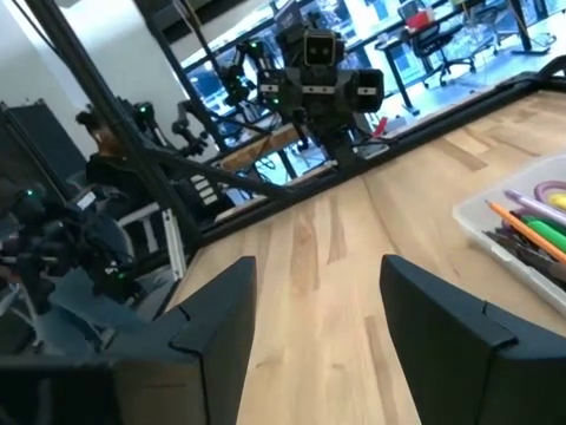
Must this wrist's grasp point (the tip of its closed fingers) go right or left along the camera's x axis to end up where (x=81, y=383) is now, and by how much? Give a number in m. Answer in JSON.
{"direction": "left", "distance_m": 0.031}

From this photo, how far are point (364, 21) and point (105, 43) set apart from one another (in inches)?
92.37

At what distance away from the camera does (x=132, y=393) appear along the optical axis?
0.038 meters

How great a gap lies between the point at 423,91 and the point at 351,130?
338.3cm

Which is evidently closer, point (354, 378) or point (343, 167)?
point (354, 378)

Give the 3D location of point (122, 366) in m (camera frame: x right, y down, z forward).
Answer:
(-0.015, 0.014, 0.036)

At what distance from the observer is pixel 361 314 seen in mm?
376

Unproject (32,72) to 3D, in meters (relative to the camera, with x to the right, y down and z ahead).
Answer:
(-2.179, -1.216, 3.358)

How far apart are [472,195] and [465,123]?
0.927ft

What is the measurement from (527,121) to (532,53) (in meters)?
3.424

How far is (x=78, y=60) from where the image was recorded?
2.277 ft

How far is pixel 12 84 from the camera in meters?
3.363

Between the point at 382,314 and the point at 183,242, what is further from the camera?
the point at 183,242

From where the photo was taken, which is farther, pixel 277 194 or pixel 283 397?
pixel 277 194

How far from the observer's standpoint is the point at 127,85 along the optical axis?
3314mm

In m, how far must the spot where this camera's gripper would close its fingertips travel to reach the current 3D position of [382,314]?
0.277

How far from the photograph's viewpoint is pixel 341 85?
0.573 m

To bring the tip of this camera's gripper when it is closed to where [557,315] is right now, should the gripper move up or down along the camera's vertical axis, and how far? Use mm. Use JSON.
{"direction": "down", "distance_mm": 55}

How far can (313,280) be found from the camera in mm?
477

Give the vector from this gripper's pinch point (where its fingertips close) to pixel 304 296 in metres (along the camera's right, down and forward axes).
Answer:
(0.013, 0.081, 0.346)

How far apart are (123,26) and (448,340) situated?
376.8 centimetres

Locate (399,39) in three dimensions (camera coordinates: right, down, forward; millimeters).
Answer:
(1106, -1642, 3605)

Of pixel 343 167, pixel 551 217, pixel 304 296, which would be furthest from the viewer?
pixel 343 167

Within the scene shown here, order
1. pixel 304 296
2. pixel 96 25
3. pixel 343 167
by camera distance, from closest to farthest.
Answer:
pixel 304 296
pixel 343 167
pixel 96 25

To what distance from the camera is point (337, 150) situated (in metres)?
0.714

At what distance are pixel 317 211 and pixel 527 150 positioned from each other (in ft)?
1.058

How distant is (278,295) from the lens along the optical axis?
0.487 metres
